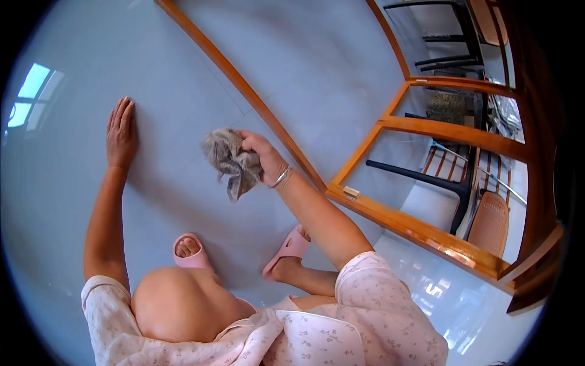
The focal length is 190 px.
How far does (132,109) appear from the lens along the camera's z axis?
293mm

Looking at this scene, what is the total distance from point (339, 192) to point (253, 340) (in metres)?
0.504

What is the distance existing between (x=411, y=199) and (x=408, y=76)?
2.433ft

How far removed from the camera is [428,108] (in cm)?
99.1

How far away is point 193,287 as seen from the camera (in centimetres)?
18.0

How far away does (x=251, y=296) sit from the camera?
56.7cm

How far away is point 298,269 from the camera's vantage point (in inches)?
21.00

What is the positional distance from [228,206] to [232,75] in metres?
0.345

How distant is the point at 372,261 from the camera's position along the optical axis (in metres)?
0.263

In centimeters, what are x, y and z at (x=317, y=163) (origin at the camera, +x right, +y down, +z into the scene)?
(22.5, -10.8, 125.9)

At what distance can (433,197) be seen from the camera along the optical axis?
2.932 feet

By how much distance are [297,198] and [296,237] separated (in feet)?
0.989

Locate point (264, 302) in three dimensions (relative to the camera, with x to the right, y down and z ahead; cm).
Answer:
(-7.3, 45.6, 58.8)

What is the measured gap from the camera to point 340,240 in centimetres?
31.4

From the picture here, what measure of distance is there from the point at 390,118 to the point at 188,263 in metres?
0.883

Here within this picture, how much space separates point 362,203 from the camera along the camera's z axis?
50.0 centimetres

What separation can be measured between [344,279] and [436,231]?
0.250 metres

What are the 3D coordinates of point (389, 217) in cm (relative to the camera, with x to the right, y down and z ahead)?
(25.8, 9.3, 40.2)
